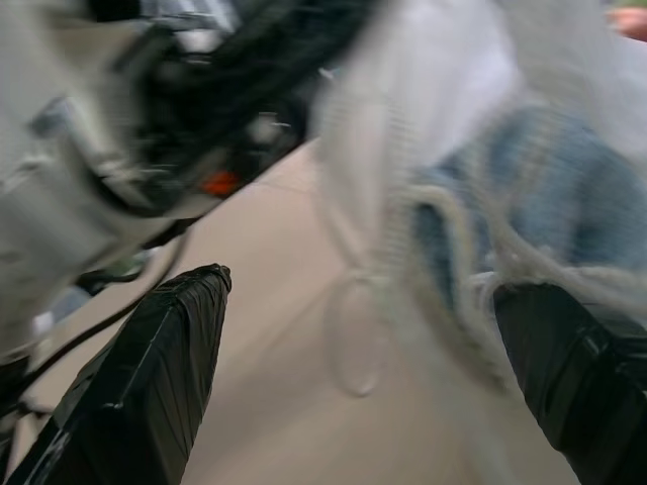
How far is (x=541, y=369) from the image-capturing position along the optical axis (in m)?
0.077

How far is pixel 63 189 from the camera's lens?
0.130m

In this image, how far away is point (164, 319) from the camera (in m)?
0.068

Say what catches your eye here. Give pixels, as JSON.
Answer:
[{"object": "towel", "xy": [577, 203]}]

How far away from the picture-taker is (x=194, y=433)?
7.6 centimetres

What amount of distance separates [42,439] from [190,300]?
0.099 feet

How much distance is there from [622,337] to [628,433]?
15 millimetres

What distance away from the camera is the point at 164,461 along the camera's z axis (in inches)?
2.49

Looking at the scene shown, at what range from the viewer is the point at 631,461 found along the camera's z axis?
63 mm

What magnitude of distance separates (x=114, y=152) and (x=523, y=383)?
123 mm

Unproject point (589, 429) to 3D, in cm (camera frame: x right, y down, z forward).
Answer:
(4.5, 3.1, 6.6)

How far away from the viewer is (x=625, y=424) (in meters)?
0.061

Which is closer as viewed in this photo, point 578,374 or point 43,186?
point 578,374

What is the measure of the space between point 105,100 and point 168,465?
97 mm

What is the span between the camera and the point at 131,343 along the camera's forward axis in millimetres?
63

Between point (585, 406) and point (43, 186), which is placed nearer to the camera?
point (585, 406)

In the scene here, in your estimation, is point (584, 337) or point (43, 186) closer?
point (584, 337)

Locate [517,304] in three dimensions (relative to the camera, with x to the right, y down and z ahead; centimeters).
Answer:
(4.1, 1.3, 8.3)
